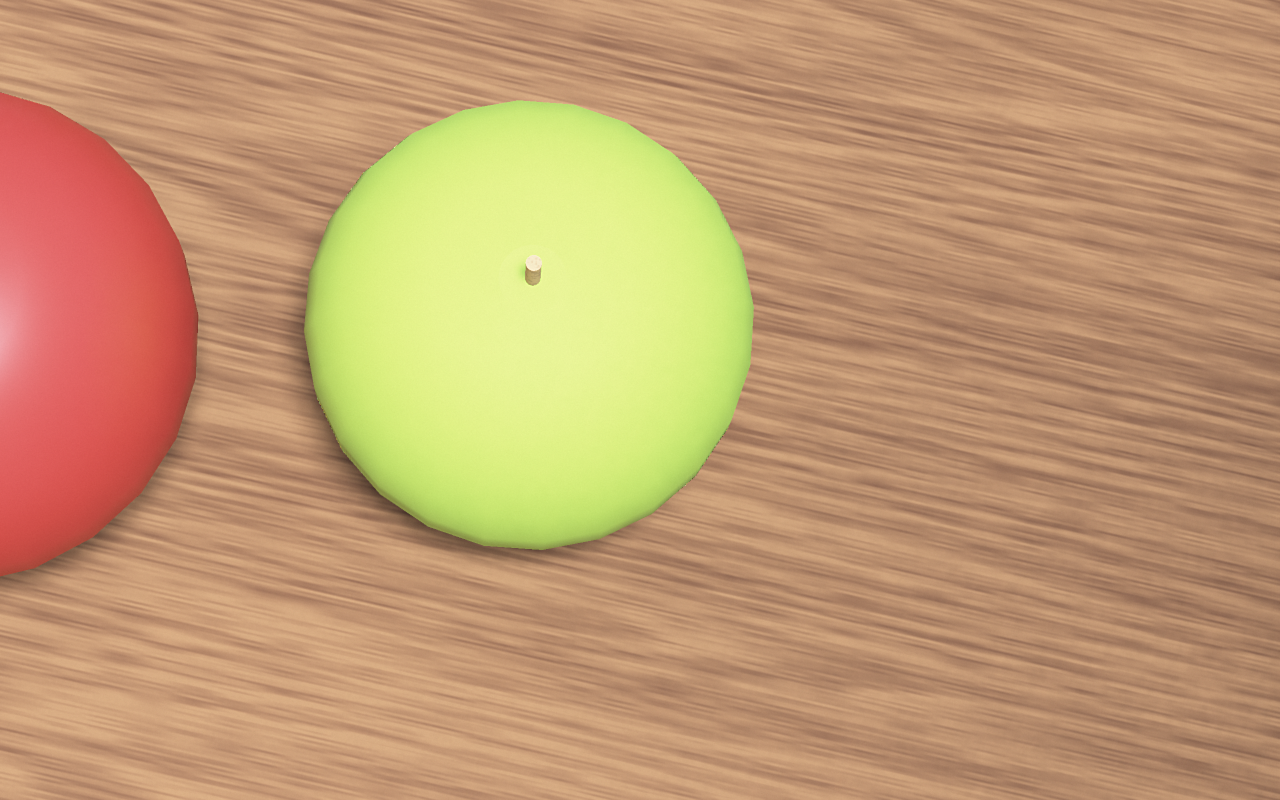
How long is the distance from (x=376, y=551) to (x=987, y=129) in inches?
5.31

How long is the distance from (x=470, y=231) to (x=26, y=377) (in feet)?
0.237

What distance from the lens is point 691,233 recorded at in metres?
0.503

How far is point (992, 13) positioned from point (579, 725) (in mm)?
151

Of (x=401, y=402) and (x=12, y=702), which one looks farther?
(x=12, y=702)

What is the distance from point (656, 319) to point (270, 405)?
0.091m

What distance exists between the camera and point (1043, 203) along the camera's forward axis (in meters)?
0.568

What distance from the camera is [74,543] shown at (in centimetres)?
51.2

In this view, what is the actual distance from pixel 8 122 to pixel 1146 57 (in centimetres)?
20.9

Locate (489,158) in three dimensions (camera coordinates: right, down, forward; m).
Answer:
(-0.024, -0.038, 0.499)

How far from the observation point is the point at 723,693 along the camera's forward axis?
548 millimetres

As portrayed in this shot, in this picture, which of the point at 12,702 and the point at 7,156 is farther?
the point at 12,702

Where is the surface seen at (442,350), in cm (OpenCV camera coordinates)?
(-3.1, -0.8, 49.1)

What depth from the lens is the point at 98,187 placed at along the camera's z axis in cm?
49.7

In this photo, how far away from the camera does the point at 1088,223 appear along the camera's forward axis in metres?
0.568

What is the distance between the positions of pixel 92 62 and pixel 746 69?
118 millimetres

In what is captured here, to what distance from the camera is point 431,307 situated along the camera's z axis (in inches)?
19.33

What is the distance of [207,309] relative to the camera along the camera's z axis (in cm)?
55.7

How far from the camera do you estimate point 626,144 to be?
0.508 meters

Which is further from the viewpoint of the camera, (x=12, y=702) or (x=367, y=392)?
(x=12, y=702)

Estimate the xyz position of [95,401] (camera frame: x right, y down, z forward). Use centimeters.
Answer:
(-8.5, 0.0, 48.9)
